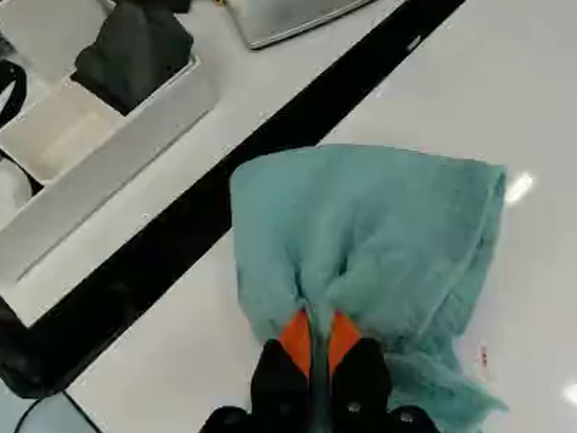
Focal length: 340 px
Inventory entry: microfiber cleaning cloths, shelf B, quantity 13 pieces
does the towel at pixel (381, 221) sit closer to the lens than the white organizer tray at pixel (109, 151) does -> Yes
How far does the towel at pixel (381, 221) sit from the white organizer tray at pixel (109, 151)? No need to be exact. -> Close to 9 inches.
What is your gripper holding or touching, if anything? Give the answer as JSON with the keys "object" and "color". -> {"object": "cloth", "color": "teal"}
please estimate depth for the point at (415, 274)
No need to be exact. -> Looks like 7 inches.
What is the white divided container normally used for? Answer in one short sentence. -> It is normally used to keep small items sorted and stored.
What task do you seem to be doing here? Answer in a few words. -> Folding or moving a cloth
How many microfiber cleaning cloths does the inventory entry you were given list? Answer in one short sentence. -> The entry lists 13 pieces.
